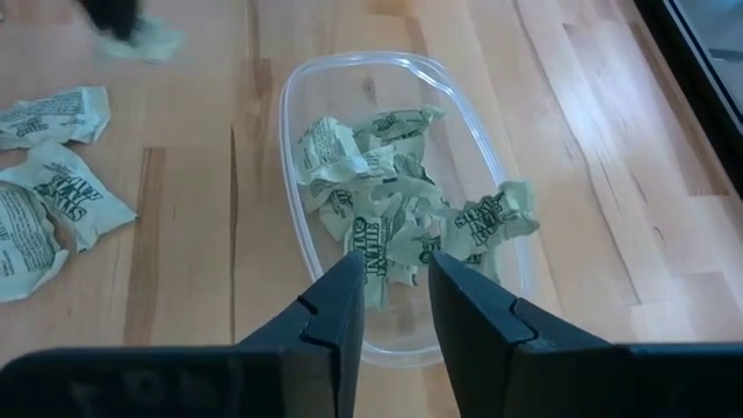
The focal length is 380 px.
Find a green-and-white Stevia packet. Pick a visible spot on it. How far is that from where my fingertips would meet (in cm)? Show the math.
Where the fingertips would meet: pixel (406, 273), depth ≈ 10.9 cm
Green-and-white Stevia packet: pixel (52, 174), depth ≈ 17.2 cm
Forward = object depth - fingertip depth = 17.2 - 10.9 = 6.3 cm
Right of the fingertips ≈ -15.6 cm
Down from the fingertips ≈ -3.4 cm
Straight-line distance = √(forward² + right² + down²) = √(6.3² + (-15.6)² + (-3.4)²) = 17.2 cm
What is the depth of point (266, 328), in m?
0.063
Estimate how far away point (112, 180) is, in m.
0.183
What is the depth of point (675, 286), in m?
0.232
